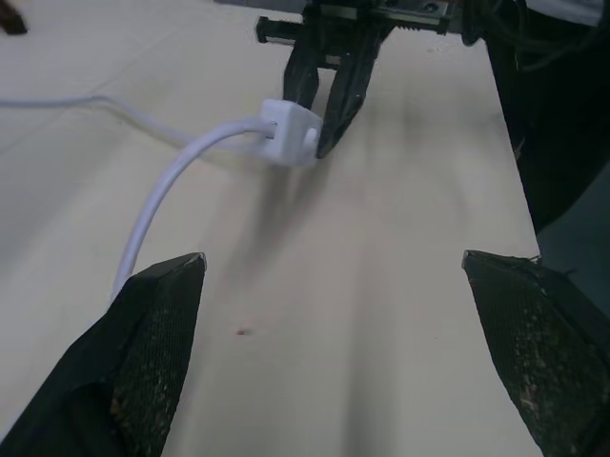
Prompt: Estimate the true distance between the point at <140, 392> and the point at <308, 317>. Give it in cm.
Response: 13.5cm.

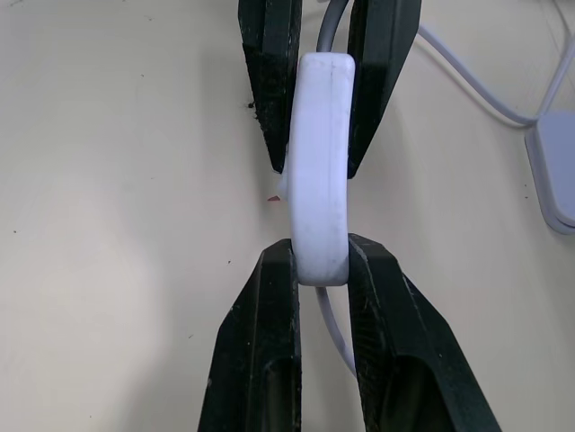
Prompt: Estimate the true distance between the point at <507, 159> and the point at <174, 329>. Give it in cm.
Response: 19.9cm.

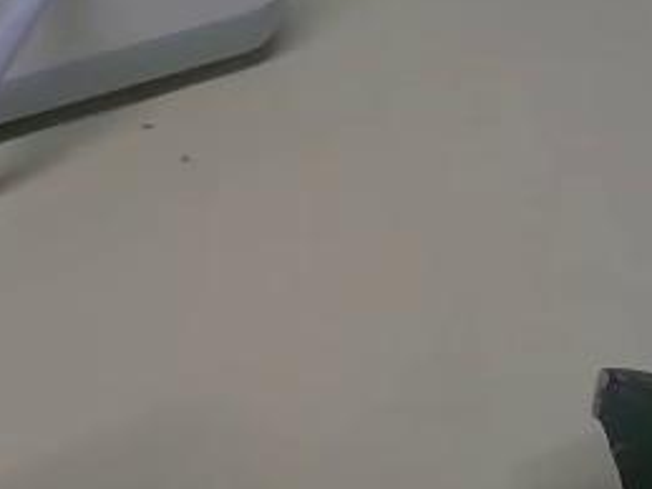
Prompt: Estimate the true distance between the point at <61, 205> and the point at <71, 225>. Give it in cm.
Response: 0.6cm.

